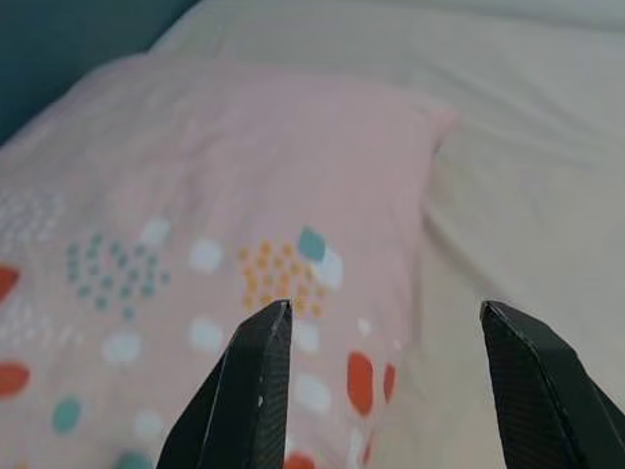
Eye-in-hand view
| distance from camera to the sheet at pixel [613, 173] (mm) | 599 |
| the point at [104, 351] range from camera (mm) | 284 |
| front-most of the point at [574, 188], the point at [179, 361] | point at [179, 361] |
